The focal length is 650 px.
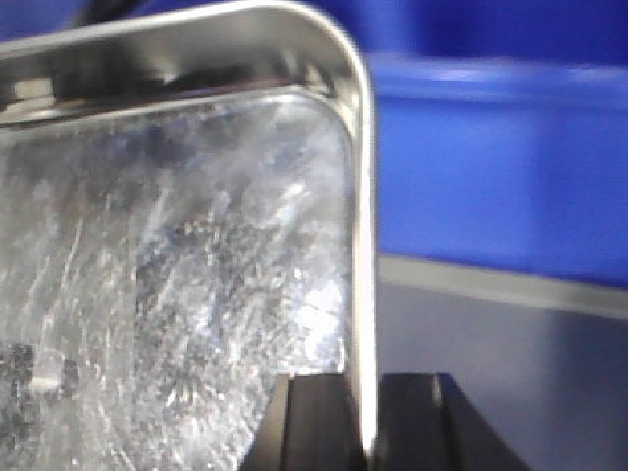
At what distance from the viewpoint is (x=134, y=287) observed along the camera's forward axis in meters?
0.151

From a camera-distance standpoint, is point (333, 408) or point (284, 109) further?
point (284, 109)

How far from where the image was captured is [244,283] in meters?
0.145

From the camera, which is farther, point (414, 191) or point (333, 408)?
point (414, 191)

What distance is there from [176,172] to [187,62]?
2.8 cm

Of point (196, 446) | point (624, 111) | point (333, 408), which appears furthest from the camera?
point (624, 111)

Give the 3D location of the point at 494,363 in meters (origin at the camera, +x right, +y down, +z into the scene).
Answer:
(0.109, 0.077, 0.392)

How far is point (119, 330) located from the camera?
149 millimetres

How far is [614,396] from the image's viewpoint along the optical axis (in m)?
0.355

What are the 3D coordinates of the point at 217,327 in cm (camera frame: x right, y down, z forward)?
(-2.1, 2.0, 14.3)

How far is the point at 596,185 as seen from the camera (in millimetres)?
359

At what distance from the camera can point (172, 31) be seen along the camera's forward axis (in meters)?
0.169

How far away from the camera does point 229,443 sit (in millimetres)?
136

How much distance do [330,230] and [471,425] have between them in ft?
0.202

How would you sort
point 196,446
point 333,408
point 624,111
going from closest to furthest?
1. point 333,408
2. point 196,446
3. point 624,111

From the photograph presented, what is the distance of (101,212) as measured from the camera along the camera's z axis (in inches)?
6.22

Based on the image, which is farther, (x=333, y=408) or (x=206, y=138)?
(x=206, y=138)

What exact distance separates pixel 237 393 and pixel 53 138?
0.079m

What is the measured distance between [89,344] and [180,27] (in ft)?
0.266

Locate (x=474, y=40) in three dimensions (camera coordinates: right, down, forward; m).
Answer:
(0.159, -0.194, 0.648)

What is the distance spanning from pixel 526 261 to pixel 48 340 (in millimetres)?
335

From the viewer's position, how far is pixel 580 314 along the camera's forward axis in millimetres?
403

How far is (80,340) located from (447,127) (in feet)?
0.855
